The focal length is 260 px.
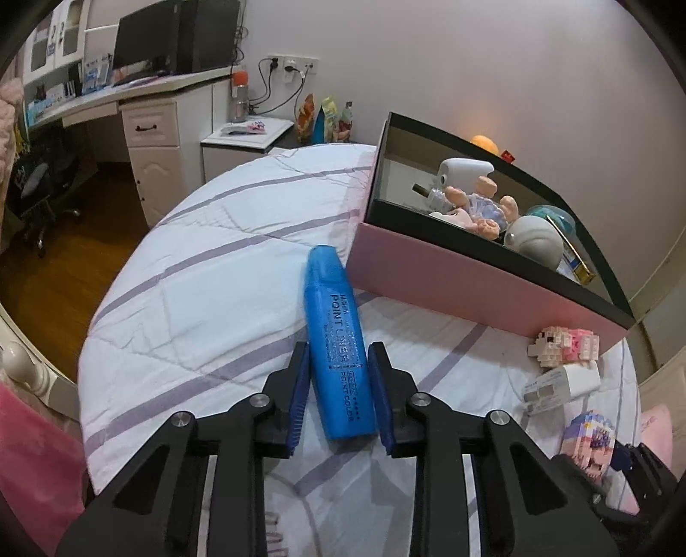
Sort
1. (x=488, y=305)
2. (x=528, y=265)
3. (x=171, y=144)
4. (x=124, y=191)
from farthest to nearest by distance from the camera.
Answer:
(x=124, y=191) → (x=171, y=144) → (x=488, y=305) → (x=528, y=265)

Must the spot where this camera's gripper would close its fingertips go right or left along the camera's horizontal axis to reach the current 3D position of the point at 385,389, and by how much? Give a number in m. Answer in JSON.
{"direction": "right", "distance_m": 0.017}

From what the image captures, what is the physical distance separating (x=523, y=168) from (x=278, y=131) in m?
1.255

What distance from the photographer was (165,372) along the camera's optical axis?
95 millimetres

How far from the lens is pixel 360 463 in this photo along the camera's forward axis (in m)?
0.090

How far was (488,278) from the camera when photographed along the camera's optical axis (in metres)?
0.127

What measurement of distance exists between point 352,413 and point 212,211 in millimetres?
157

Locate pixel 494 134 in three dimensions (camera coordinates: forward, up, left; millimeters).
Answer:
(980, 729, -776)

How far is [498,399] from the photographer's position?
0.120 metres

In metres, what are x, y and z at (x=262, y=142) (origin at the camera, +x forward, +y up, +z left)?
(0.891, 0.540, 0.285)

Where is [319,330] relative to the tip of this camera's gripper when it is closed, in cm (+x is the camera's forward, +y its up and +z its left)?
(-1.6, 1.4, 0.7)

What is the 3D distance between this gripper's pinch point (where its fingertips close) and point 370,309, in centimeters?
3.1

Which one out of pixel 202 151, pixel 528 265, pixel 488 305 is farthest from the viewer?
pixel 202 151

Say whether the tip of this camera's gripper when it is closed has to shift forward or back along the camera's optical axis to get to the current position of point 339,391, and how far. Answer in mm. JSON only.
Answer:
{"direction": "back", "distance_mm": 31}

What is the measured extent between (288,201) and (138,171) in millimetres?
1070

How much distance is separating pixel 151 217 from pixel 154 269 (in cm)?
119.0

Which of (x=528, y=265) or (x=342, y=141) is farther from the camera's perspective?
(x=342, y=141)

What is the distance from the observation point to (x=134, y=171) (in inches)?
31.24

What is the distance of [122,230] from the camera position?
103.1 cm

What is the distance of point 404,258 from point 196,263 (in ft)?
0.378

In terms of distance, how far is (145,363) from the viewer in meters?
0.094

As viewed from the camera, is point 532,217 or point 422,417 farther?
point 532,217

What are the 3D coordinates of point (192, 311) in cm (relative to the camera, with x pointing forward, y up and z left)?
(11.8, -1.5, 7.2)

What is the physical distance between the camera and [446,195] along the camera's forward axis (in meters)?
0.149

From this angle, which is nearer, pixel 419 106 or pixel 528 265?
pixel 528 265

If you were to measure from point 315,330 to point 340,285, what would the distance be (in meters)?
0.027

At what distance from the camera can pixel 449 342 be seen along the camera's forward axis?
0.140 metres
